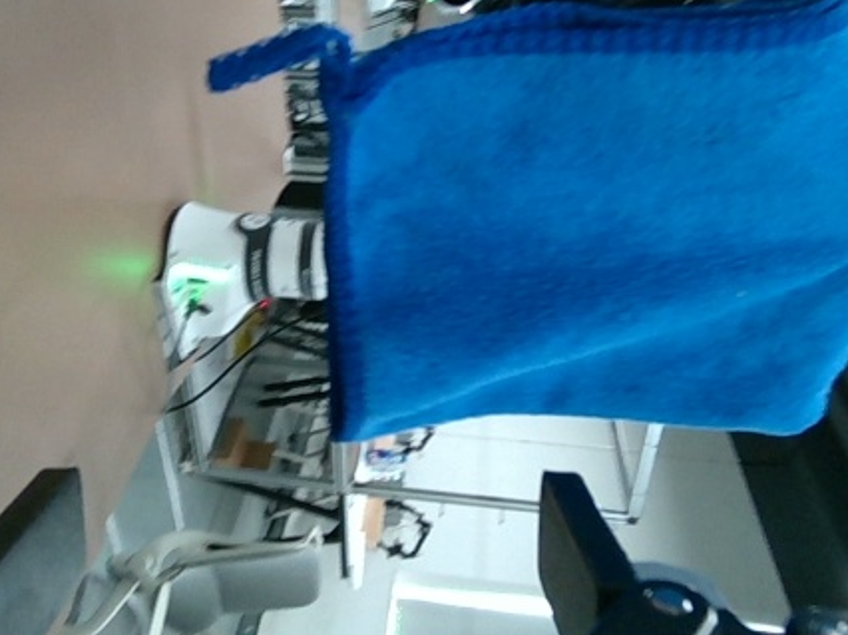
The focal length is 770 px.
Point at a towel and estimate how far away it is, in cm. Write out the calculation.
Pixel: (600, 211)
Edges: (544, 5), (576, 414)
Apparent size = √((576 − 544)² + (414 − 5)²) = 410 px
Physical size ≈ 12.1 cm
Distance from the camera = focal length × physical size / apparent size = 770 × 12.1 / 410 = 22.7 cm
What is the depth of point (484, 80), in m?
0.205
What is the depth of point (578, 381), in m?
0.233
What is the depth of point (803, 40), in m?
0.196
